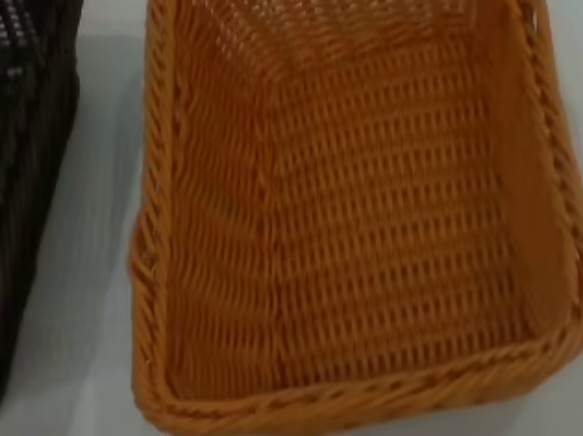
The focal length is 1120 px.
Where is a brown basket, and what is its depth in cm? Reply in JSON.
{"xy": [359, 156], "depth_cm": 60.4}
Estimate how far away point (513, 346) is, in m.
0.45
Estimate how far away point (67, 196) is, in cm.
64.3
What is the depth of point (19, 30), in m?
0.67
